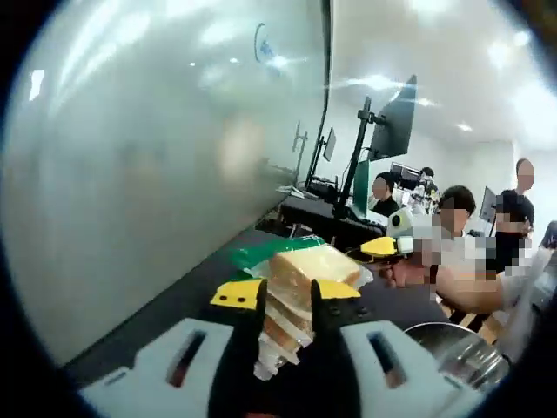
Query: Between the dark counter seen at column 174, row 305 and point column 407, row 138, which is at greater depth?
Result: Point column 407, row 138.
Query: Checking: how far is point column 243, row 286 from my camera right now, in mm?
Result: 96 millimetres.
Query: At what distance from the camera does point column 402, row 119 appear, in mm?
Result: 620 millimetres.
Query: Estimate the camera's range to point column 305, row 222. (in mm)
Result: 1253 millimetres.
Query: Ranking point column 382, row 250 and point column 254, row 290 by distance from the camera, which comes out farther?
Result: Point column 382, row 250.
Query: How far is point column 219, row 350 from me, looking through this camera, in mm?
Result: 47 millimetres.
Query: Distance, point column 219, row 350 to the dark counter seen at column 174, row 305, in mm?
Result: 291 millimetres.
